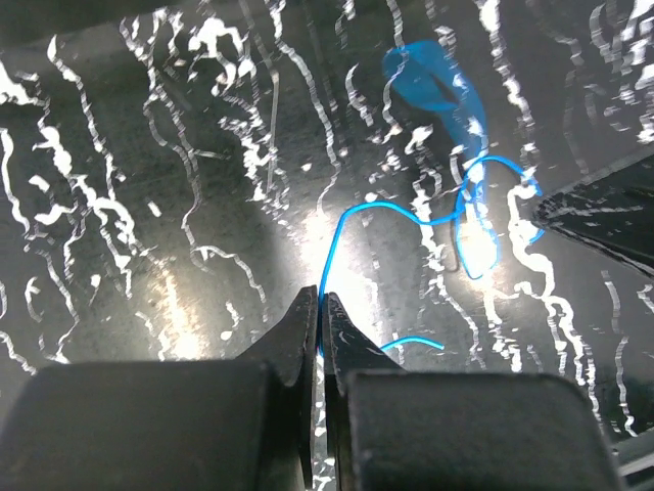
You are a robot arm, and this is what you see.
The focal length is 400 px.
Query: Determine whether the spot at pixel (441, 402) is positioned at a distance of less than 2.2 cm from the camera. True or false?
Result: false
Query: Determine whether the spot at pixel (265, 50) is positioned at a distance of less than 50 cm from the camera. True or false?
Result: true
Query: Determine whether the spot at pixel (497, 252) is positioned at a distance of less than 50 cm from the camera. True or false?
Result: true
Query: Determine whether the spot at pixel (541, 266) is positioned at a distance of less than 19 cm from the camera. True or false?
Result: false
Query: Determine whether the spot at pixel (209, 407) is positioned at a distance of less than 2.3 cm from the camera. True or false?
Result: false
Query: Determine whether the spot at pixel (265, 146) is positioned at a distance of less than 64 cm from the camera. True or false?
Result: true
